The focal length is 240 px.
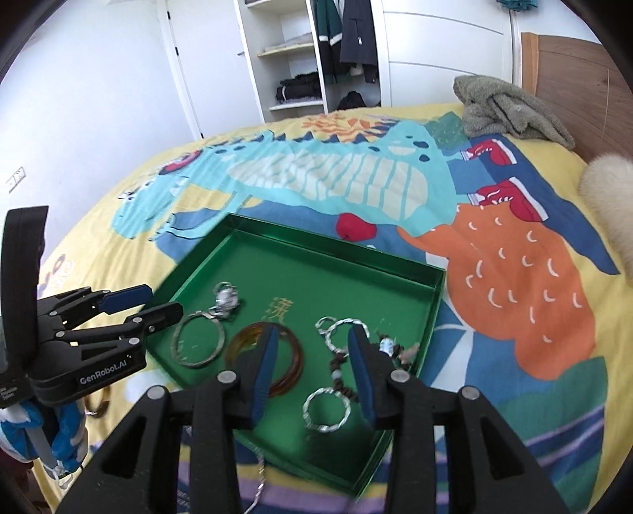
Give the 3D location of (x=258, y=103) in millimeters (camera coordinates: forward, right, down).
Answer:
(1185, -328, -967)

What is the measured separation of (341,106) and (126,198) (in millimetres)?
1304

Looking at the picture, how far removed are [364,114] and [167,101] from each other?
2.058m

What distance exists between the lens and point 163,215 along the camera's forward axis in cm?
45.2

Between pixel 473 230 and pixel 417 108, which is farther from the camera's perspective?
pixel 417 108

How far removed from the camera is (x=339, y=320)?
9.33 inches

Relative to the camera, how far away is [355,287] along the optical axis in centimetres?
25.9

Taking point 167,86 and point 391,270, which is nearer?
point 391,270

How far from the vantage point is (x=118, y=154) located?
1.310m

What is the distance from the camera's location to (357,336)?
0.366 ft

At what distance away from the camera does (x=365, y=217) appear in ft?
1.031

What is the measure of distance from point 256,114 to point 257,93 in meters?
0.716

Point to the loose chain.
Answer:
[259, 480]

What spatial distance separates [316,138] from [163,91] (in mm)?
2124

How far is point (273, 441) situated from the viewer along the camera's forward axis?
6.56 inches

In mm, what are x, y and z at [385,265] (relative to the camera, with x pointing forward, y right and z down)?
(254, 78, -1)

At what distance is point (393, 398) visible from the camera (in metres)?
0.073

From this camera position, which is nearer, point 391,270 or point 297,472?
point 297,472
